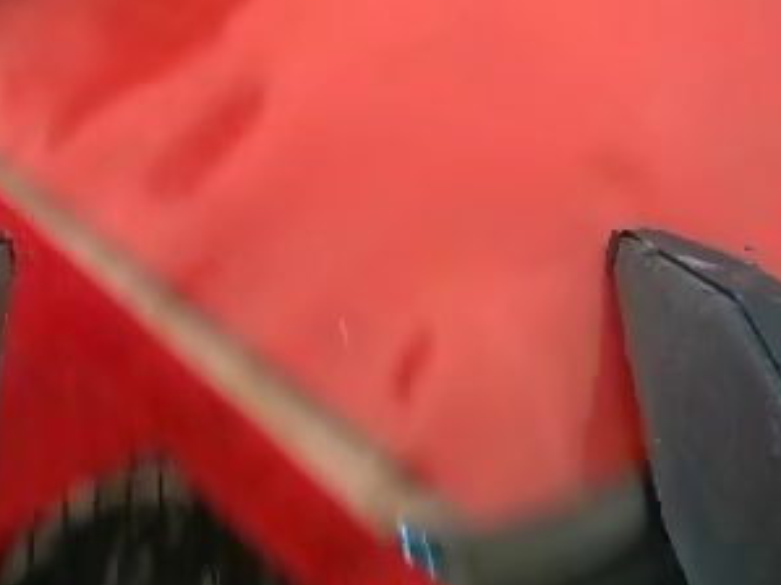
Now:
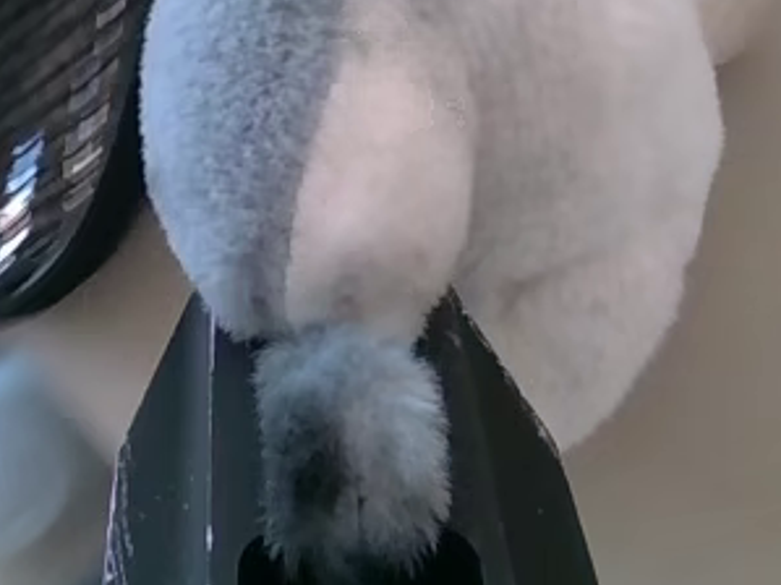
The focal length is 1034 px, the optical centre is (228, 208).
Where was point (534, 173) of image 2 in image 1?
out of view
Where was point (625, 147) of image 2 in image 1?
out of view
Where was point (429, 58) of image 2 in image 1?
out of view
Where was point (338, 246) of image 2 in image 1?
out of view
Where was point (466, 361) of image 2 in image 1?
on the gripper
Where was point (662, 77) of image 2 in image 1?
out of view
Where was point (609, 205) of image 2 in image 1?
out of view
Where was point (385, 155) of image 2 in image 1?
out of view
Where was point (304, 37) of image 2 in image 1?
out of view
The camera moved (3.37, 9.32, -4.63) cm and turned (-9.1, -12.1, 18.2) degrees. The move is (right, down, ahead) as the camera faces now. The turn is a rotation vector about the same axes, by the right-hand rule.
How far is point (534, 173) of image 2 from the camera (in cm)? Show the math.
Match in image 1: out of view, so can't triangulate
Estimated depth ~ 10.6 cm
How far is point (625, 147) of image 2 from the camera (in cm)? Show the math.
Match in image 1: out of view, so can't triangulate
Estimated depth ~ 10.8 cm
